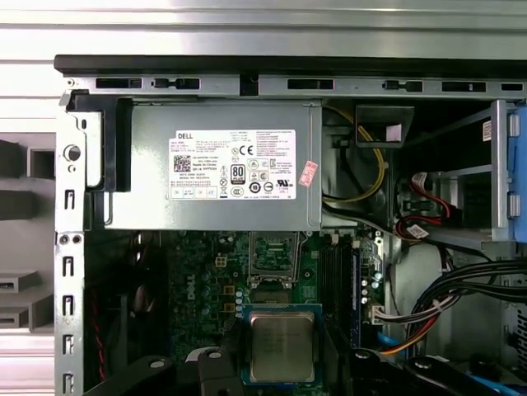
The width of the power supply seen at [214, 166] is 10.8 cm.
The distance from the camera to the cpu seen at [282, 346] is 14.9 cm.
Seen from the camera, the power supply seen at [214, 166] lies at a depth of 19.9 cm.
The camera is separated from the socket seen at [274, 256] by 34.1 cm.
